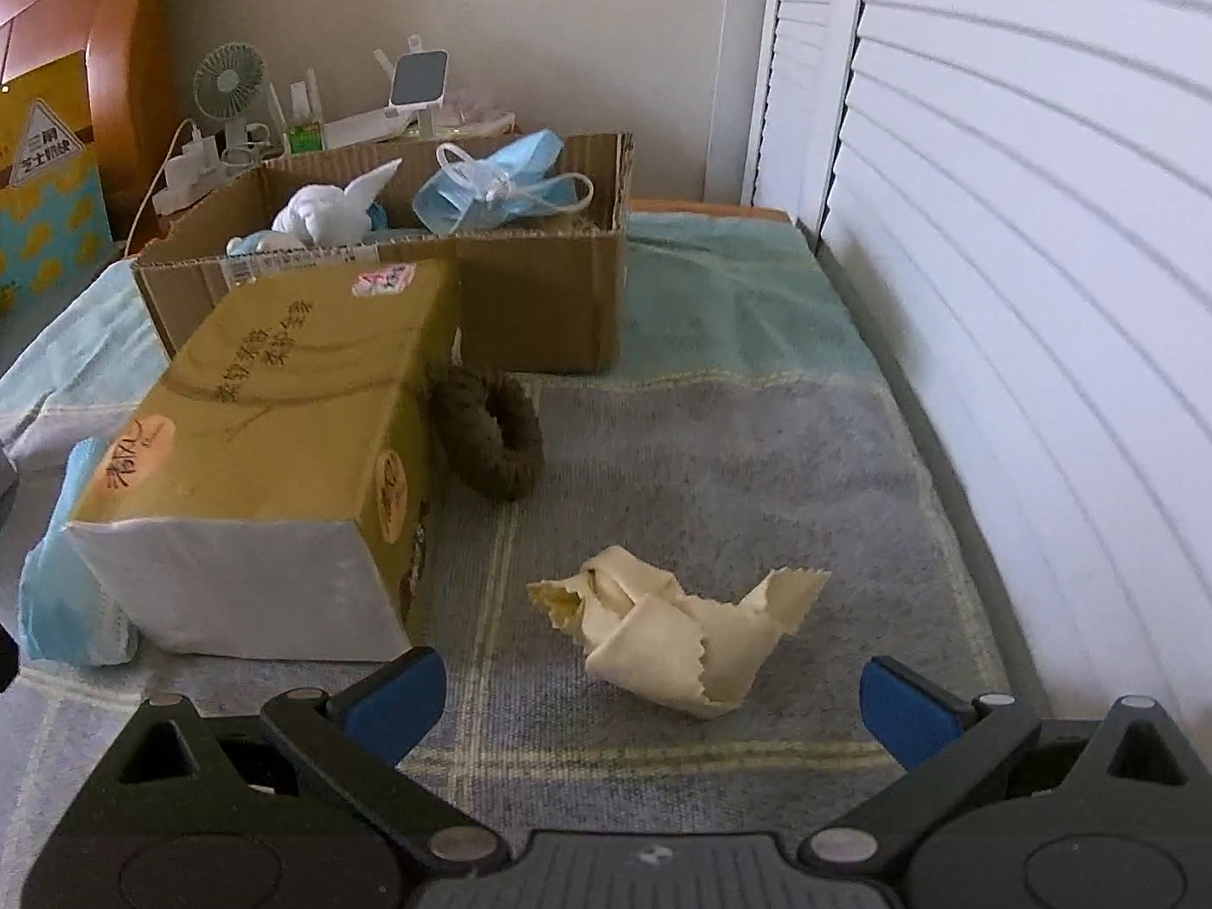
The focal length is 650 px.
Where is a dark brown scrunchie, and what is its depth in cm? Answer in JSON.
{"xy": [487, 433], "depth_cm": 19.3}
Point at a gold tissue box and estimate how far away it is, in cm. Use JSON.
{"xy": [272, 452], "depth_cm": 13.6}
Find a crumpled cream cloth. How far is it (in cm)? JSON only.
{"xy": [677, 624], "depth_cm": 13.8}
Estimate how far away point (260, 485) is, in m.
0.129
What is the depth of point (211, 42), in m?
0.613
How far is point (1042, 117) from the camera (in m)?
0.161
